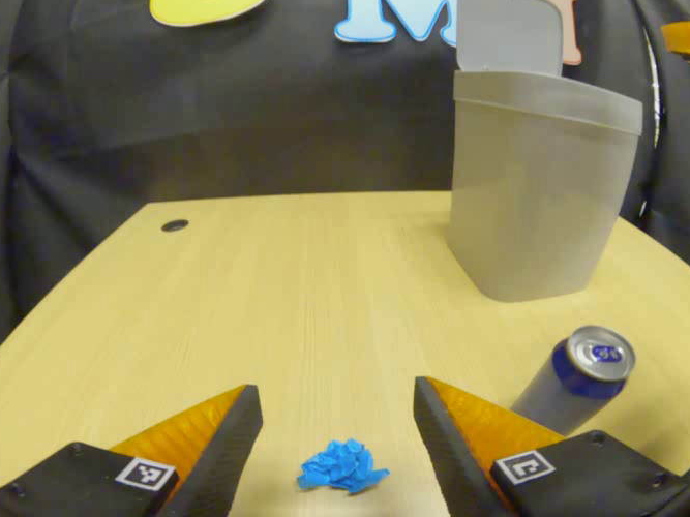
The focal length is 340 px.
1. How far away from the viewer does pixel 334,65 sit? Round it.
25 inches.
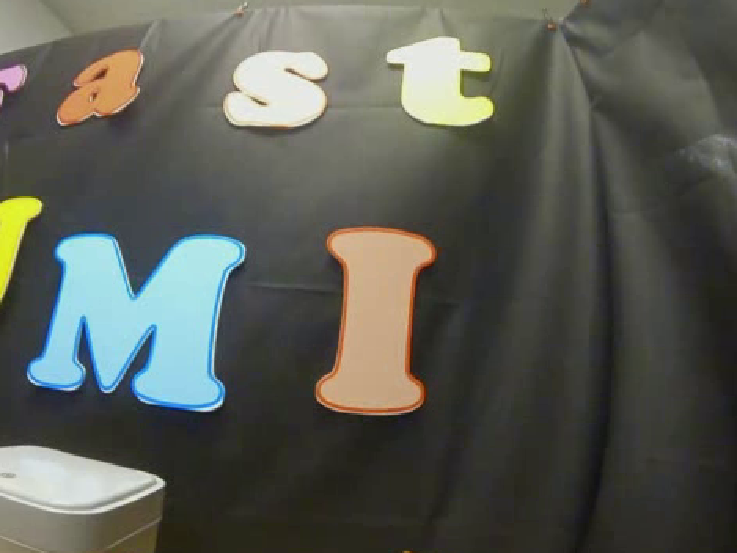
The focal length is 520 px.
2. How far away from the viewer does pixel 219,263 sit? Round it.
29 inches.
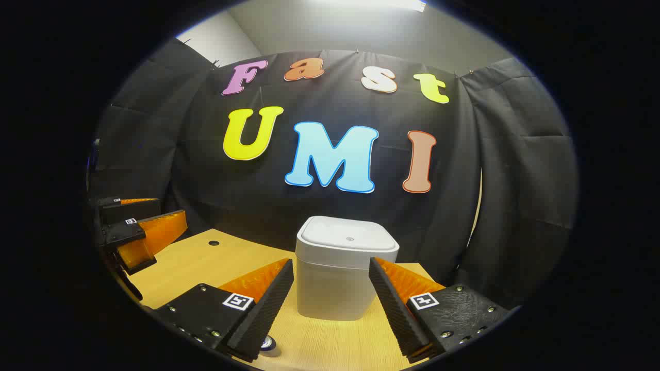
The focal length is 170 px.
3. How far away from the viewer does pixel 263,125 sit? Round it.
25 inches.
